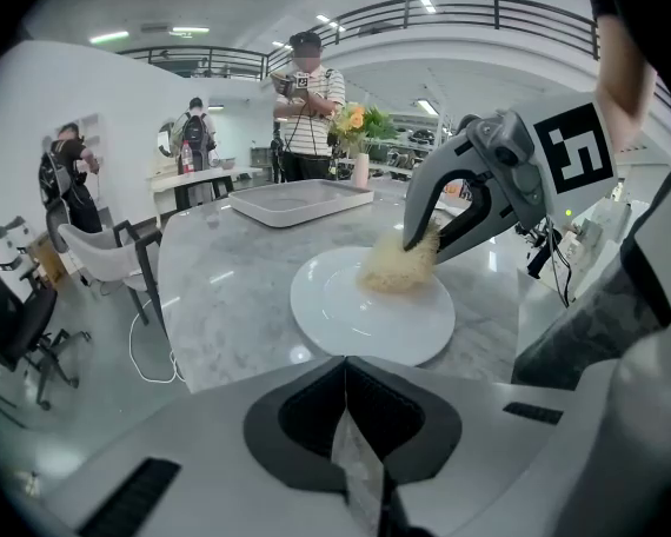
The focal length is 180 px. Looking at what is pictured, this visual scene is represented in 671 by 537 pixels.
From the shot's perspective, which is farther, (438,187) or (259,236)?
(259,236)

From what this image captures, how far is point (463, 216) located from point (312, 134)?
1071mm

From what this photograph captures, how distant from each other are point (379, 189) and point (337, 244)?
51.3 centimetres

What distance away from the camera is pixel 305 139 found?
0.898 meters

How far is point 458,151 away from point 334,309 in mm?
166

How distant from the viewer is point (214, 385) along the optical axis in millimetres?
90

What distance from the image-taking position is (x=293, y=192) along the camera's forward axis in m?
0.452

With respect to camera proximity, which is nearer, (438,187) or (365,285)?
(438,187)

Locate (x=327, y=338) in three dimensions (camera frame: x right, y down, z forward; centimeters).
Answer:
(-0.6, 5.0, 12.2)

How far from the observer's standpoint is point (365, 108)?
0.449 metres

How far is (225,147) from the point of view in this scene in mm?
3289

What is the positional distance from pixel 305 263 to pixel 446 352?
16.9 cm

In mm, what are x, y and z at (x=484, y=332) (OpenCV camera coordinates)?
(144, 63, 135)

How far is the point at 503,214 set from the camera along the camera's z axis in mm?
116

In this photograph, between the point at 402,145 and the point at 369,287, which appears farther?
the point at 402,145

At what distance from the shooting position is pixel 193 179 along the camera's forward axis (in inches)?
31.92

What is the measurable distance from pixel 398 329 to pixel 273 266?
0.478ft

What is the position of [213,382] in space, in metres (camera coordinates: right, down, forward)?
(-0.080, 0.074, 0.091)

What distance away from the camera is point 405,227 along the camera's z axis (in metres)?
0.153

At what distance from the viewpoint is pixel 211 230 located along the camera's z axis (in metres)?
0.269

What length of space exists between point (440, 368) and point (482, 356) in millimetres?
47

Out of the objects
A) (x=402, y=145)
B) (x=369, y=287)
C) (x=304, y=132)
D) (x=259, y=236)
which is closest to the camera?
(x=369, y=287)

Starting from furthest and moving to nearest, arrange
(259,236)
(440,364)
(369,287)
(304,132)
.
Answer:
(304,132) > (259,236) > (369,287) > (440,364)
